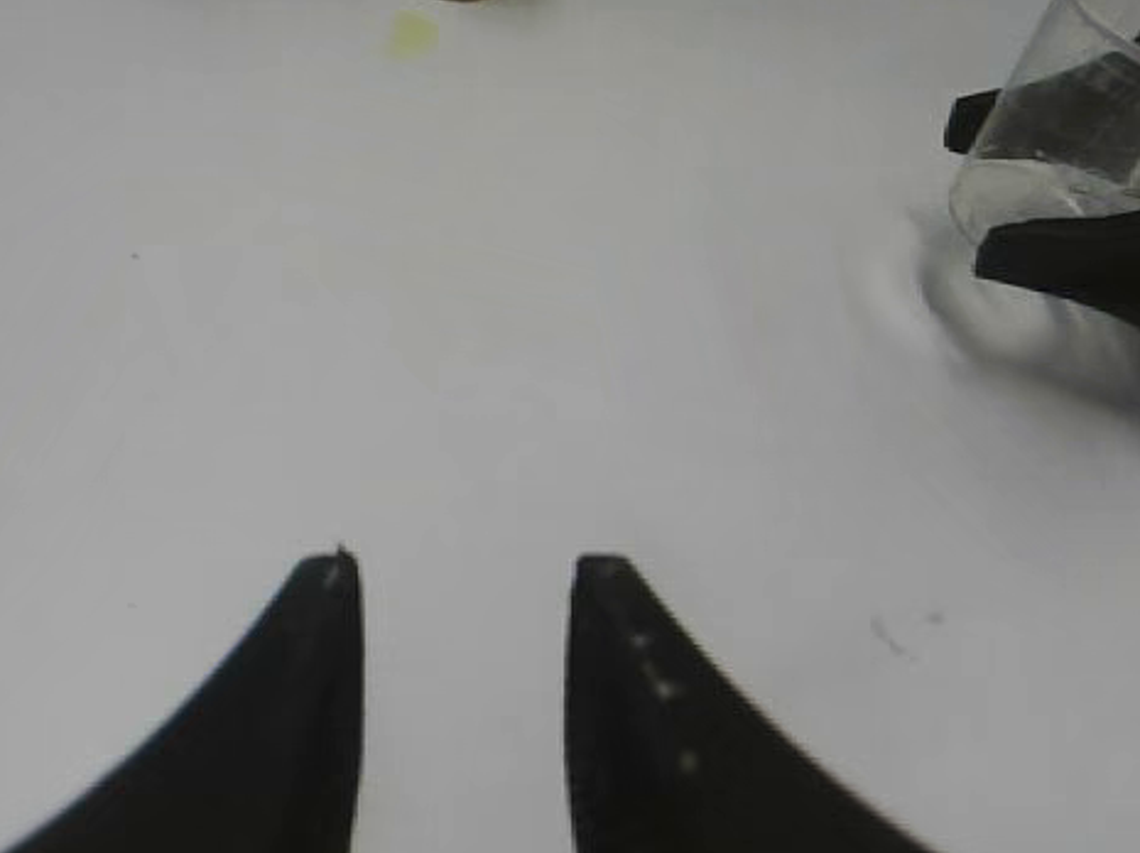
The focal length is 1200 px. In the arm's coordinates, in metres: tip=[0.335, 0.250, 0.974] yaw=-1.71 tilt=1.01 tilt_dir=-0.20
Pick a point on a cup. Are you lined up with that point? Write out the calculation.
Cup: pixel (1099, 104)
Spot straight below the gripper: below the image
Offset right in the image ~ 0.204 m
Offset up in the image ~ 0.229 m
Image right, in the arm's axes = (cos(yaw), sin(yaw)) = (cos(-1.71), sin(-1.71)) = (-0.139, -0.990)
Image up, in the arm's axes = (-sin(yaw), cos(yaw)) = (0.990, -0.139)
Move = offset right * image right + offset up * image up = 0.204 * (-0.139, -0.990) + 0.229 * (0.990, -0.139) = (0.198, -0.234) m
New position = tip + move = (0.335, 0.250) + (0.198, -0.234) = (0.533, 0.016) m
Distance to move = sqrt(0.198**2 + (-0.234)**2) = 0.307 m
Lined up (within 0.02 m)? 0.307 >= 0.02, so no
